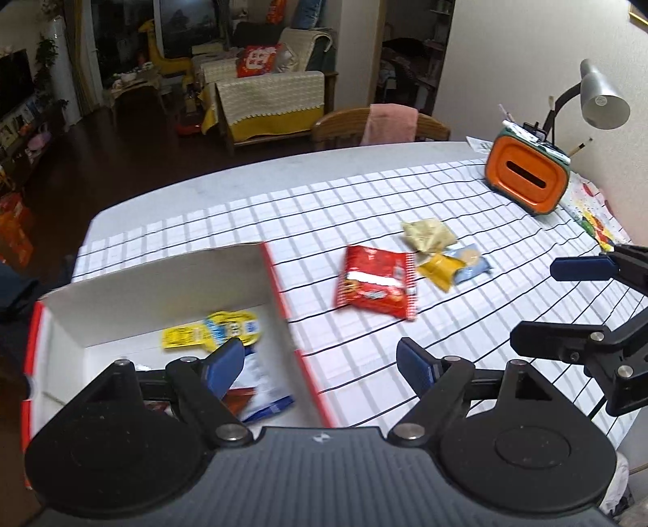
Estimate the depth separation of the orange tissue holder at pixel <527, 174> relative to the pale green packet at pixel <429, 233>. About 8.7 cm.
Calculate the distance from the pale green packet at pixel <429, 233> to the orange tissue holder at pixel <527, 174>. About 32.5 cm.
Determine whether the pink towel at pixel <391, 124> is located at a distance greater than 34 cm from the camera. True or false? True.
How long would a straight line from the light blue packet at pixel <472, 262> to the spot at pixel <190, 440> be? About 45.2 cm.
Given the spot at pixel <273, 401> and the light blue packet at pixel <472, 262>, return the one closer to the camera. The spot at pixel <273, 401>.
Give the 3D distance separating the pink towel at pixel <391, 124> and the spot at pixel <208, 289>. About 73.4 cm.
Could you estimate how far the yellow packet at pixel <440, 268> is from the camera? About 40.6 cm.
the depth at the red snack bag at pixel <375, 282>? About 37.0 cm.
